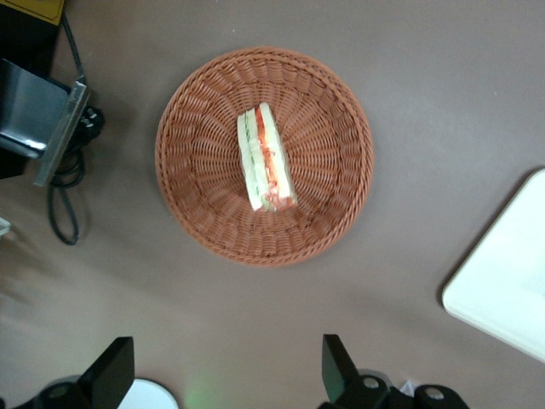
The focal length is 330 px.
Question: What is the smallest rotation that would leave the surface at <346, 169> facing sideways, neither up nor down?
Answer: 29 deg

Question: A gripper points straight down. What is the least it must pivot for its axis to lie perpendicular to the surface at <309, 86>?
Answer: 62 deg

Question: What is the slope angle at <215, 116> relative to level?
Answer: 1 deg

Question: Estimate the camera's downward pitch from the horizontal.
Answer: 75 deg

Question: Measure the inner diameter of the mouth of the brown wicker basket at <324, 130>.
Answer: 28 centimeters

